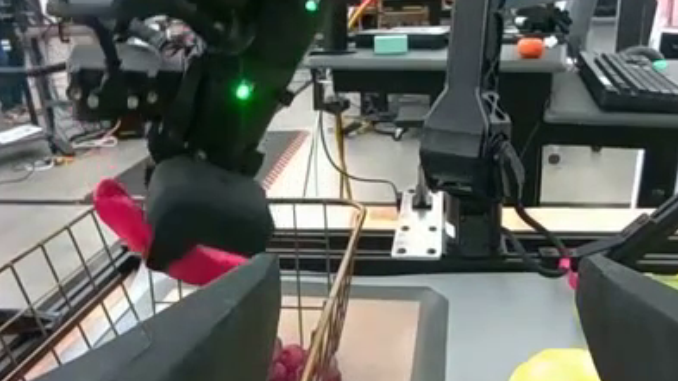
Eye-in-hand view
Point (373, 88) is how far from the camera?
101.1cm
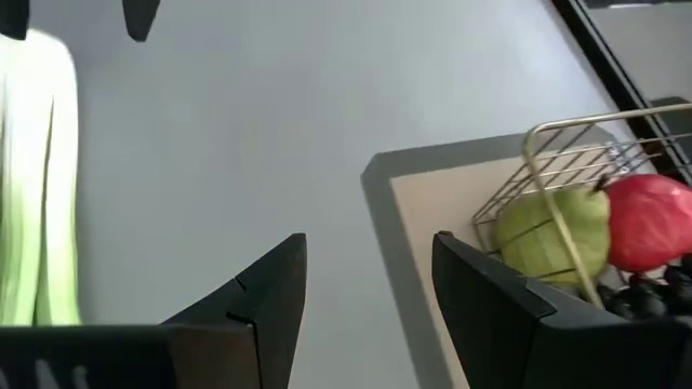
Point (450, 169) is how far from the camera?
33.2cm
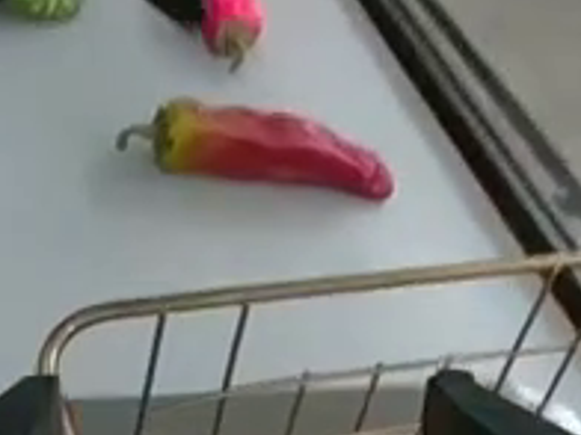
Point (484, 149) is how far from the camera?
55.3cm
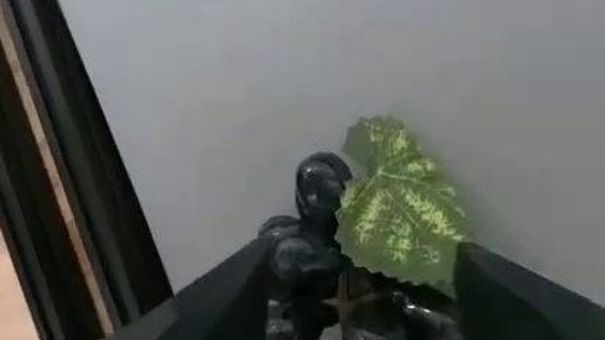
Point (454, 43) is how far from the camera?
13.2cm
